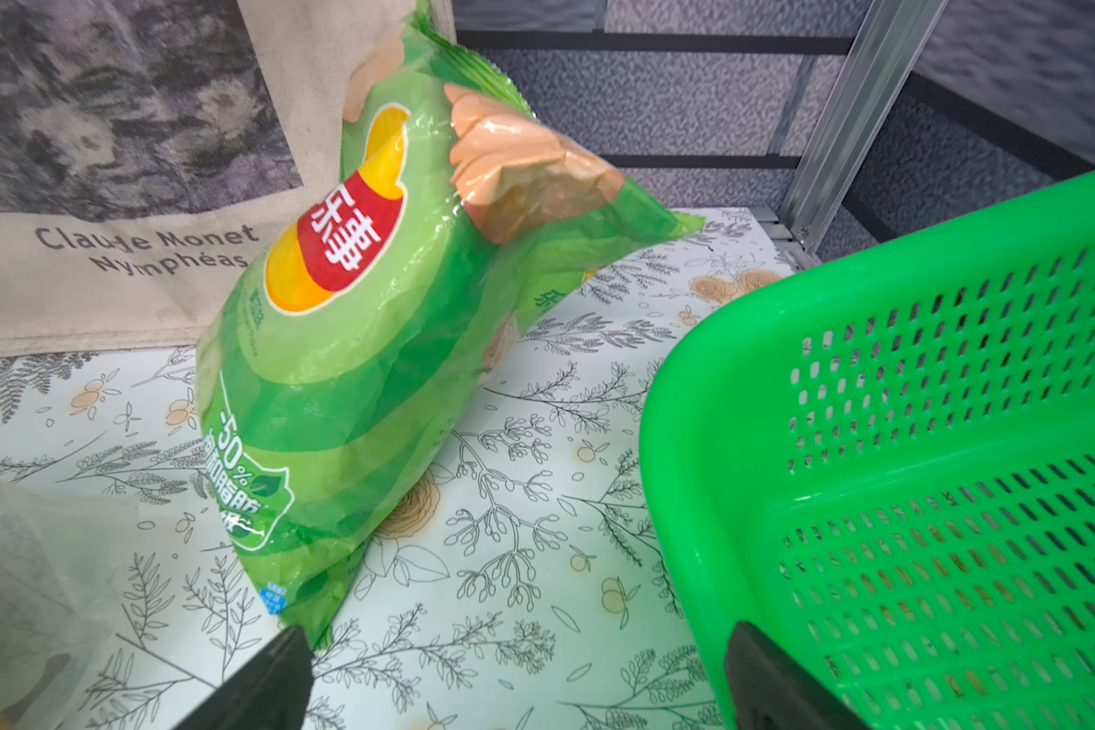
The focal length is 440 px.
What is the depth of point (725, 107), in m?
0.392
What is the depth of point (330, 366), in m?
0.142
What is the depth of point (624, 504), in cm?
21.1
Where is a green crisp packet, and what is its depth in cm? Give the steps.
Position in the image: (381, 367)
Opposite edges: (215, 492), (546, 128)
Apparent size = √((546 - 215)² + (492 - 128)²) = 492 px
Physical size ≈ 15.7 cm
Depth = focal length × physical size / apparent size = 440 × 15.7 / 492 = 14.0 cm
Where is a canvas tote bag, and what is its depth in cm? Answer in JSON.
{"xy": [80, 285], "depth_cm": 25.7}
